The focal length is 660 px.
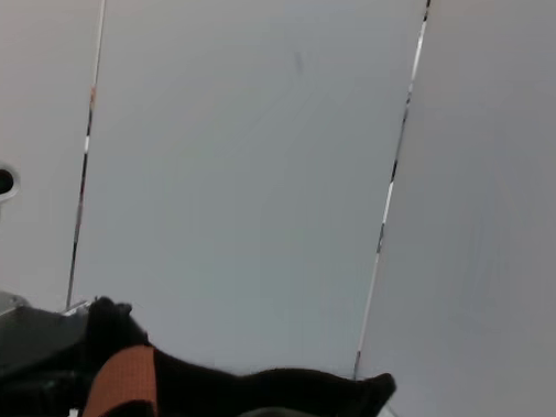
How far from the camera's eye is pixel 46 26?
0.742 metres

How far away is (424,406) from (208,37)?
51.0 cm

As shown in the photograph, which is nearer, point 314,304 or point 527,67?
point 527,67

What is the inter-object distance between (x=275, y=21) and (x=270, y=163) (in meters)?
0.174

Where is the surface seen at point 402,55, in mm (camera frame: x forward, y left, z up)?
(872, -163, 201)

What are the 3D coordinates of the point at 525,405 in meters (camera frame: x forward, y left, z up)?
(0.644, -0.239, -0.190)

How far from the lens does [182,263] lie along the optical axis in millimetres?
846

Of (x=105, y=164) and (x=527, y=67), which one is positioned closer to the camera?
(x=527, y=67)

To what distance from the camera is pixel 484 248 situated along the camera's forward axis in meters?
0.722

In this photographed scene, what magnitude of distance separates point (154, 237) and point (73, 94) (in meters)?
0.194

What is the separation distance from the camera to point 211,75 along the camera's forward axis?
31.72 inches

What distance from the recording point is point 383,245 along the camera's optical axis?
0.921 metres

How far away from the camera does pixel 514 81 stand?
0.704m

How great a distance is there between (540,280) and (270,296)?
36.7 cm

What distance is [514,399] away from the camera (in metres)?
0.657

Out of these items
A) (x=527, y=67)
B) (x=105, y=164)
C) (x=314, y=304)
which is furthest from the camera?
(x=314, y=304)

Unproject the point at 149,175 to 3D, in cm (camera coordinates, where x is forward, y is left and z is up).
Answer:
(81.0, 15.6, 4.0)

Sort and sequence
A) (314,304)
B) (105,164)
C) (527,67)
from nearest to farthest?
(527,67) < (105,164) < (314,304)

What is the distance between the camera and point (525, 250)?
66.3 centimetres

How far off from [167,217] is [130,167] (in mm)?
76

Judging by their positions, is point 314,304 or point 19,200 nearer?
point 19,200

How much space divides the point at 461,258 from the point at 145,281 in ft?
1.261

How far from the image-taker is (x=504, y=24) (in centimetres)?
72.8
